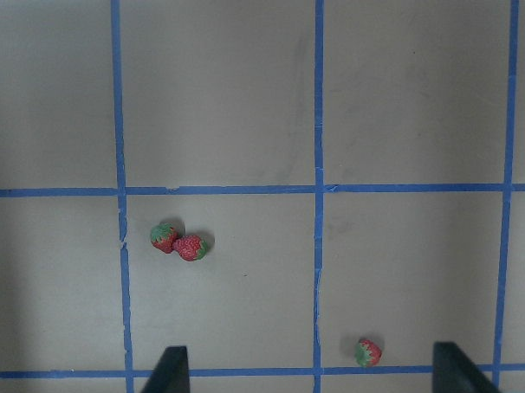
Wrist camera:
the strawberry at pixel [164, 234] along-axis offset from the fingertips (inches): 12
the strawberry at pixel [164, 234] lateral side vs the fingertips: left
